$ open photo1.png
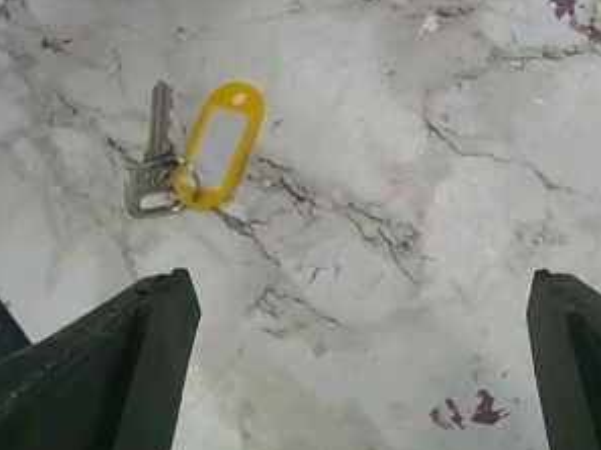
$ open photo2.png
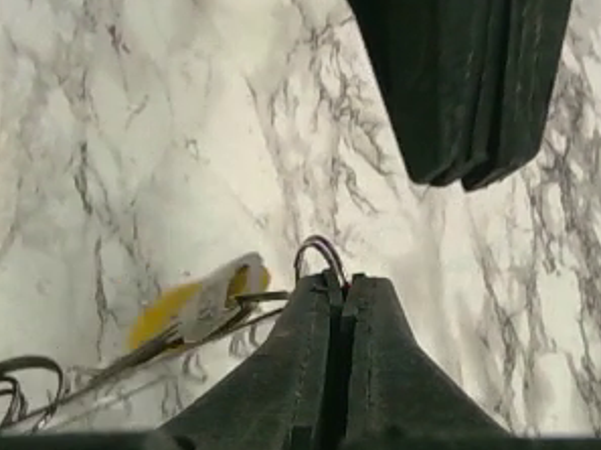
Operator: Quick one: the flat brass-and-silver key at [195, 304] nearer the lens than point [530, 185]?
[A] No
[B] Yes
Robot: B
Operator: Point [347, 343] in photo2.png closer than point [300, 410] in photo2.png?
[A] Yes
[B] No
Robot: B
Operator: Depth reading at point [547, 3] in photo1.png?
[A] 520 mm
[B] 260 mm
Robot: B
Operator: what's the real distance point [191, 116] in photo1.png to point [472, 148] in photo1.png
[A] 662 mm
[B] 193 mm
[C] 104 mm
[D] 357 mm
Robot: C
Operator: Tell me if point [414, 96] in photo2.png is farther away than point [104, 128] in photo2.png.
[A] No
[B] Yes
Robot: A
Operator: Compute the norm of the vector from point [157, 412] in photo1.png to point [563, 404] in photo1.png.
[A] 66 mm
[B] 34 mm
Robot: A
